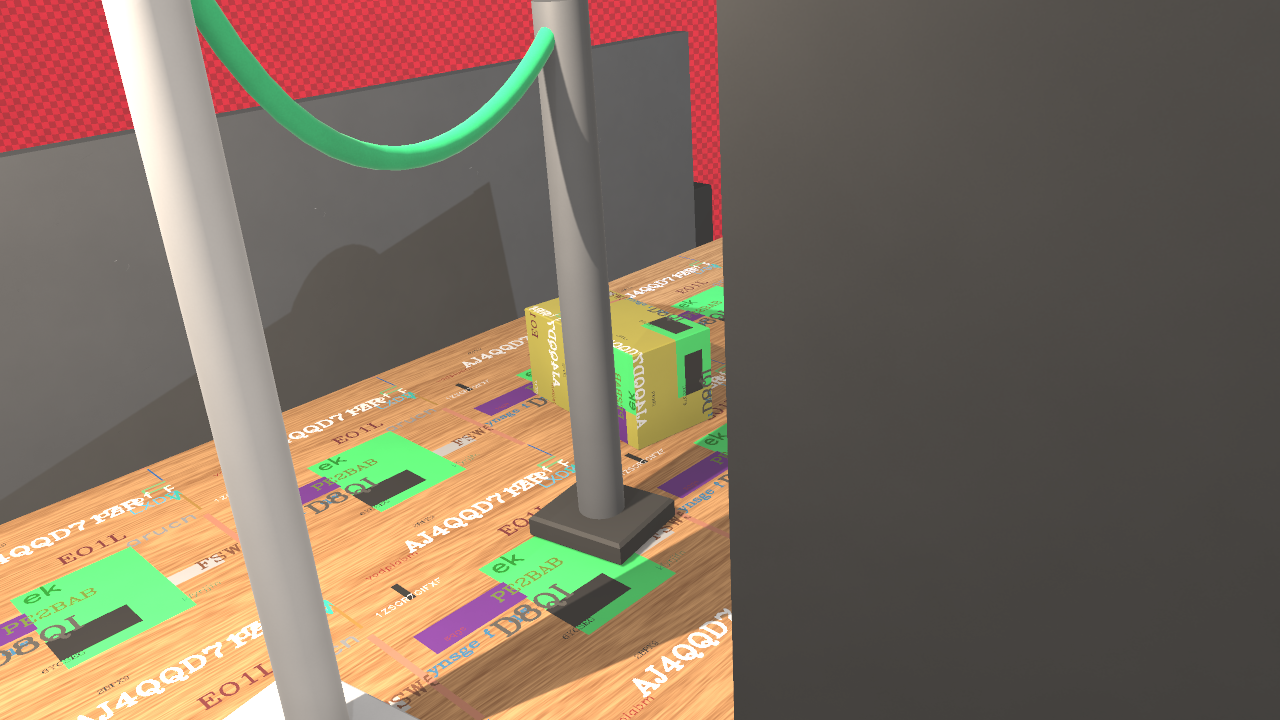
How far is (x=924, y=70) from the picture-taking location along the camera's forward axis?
0.939ft

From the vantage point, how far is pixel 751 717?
410 millimetres

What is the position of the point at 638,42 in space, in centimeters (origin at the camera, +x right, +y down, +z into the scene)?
(-0.2, -34.1, 109.5)

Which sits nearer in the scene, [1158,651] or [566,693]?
[1158,651]

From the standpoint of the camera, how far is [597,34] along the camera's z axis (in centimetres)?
335.9

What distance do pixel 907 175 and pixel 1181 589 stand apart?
0.154m

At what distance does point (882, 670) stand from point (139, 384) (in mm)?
640

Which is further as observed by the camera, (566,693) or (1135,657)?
(566,693)

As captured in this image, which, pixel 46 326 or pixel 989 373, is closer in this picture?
pixel 989 373

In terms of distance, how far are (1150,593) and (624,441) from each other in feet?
1.457

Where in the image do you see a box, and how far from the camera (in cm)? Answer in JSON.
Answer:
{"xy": [644, 367], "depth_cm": 69.9}

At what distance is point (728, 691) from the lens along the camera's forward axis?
0.494 metres

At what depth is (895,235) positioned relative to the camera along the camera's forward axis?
12.13 inches

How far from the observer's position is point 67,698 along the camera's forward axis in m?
0.516

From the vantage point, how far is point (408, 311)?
960 mm

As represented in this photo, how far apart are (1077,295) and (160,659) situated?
0.486 meters

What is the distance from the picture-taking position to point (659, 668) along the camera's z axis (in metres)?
0.512

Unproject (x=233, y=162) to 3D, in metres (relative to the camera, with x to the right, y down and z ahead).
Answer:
(-0.320, -0.155, 0.803)
